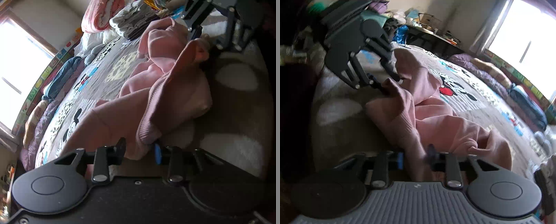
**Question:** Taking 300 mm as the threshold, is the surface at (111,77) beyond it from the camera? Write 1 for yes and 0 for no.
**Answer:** 1

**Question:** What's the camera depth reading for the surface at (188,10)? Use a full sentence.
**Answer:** Along the camera's viewing axis, the surface at (188,10) is 141 mm out.

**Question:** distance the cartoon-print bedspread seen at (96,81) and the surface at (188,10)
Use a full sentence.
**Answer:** The 3D distance between the cartoon-print bedspread seen at (96,81) and the surface at (188,10) comes to 457 mm.

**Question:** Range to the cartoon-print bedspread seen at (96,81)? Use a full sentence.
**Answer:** The cartoon-print bedspread seen at (96,81) has a depth from the camera of 519 mm.

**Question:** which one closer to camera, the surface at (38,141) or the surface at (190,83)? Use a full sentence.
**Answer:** Weighing the surface at (38,141) against the surface at (190,83) for camera distance, the nearer is the surface at (190,83).

